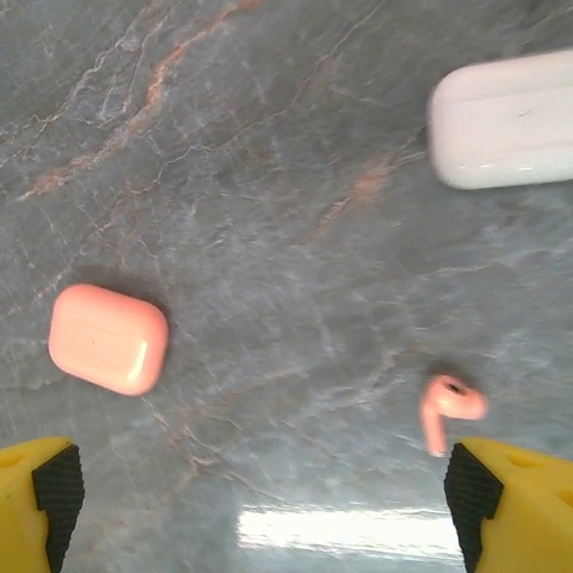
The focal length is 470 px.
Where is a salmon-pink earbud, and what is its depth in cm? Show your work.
Pixel: (451, 407)
Opposite edges: (422, 429), (468, 387)
Span in the image = sqrt((468 - 422)^2 + (429 - 387)^2) = 62 px
Physical span: about 2.5 cm
Distance = focal length * physical span / span in the image = 470 * 2.5 / 62 = 19.0 cm
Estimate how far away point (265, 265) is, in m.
0.211
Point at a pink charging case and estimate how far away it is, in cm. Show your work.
Pixel: (106, 338)
Opposite edges: (50, 321), (164, 357)
Span in the image = sqrt((164 - 50)^2 + (357 - 321)^2) = 120 px
Physical span: about 5.9 cm
Distance = focal length * physical span / span in the image = 470 * 5.9 / 120 = 23.1 cm
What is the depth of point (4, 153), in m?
0.254
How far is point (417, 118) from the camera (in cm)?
18.9
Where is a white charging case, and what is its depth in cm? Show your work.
Pixel: (525, 117)
Opposite edges: (519, 57), (531, 183)
Span in the image = sqrt((531 - 519)^2 + (183 - 57)^2) = 127 px
Physical span: about 4.4 cm
Distance = focal length * physical span / span in the image = 470 * 4.4 / 127 = 16.3 cm
